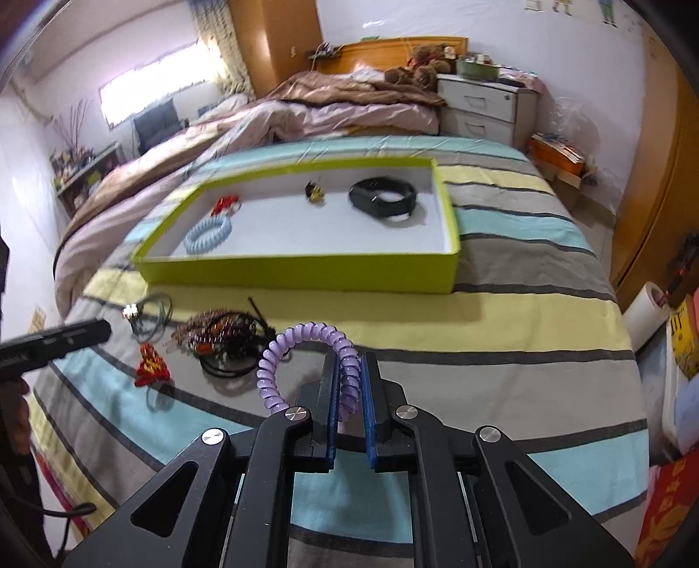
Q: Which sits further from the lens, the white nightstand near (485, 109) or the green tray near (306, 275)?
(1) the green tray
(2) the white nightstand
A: (2) the white nightstand
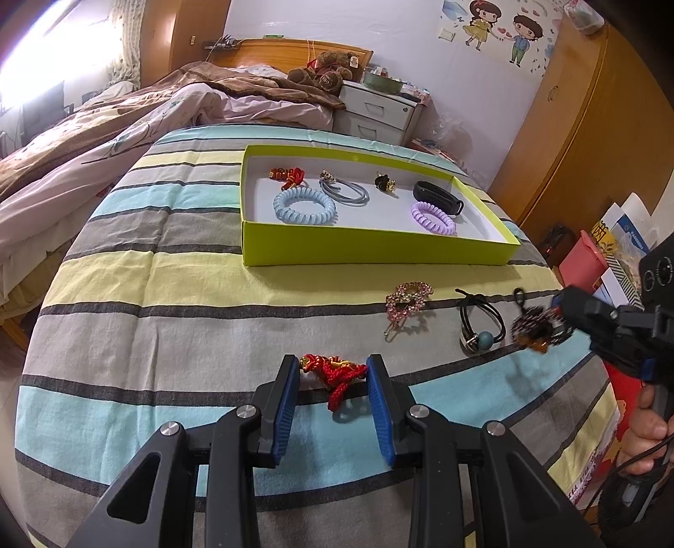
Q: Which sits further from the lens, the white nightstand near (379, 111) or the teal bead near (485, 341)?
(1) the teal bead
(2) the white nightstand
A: (2) the white nightstand
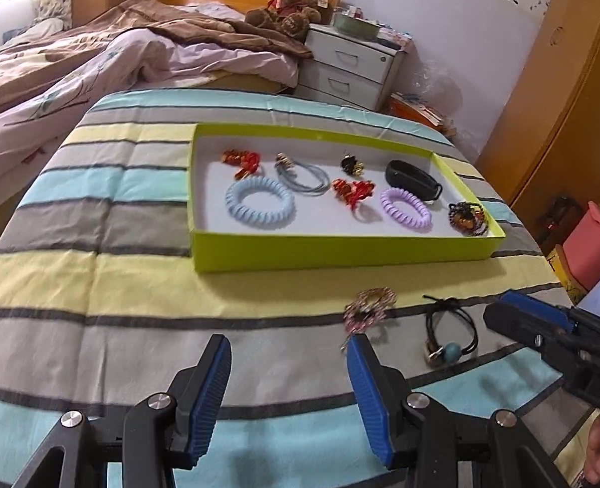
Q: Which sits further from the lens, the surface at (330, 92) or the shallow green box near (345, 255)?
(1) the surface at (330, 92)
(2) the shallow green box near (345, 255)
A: (1) the surface at (330, 92)
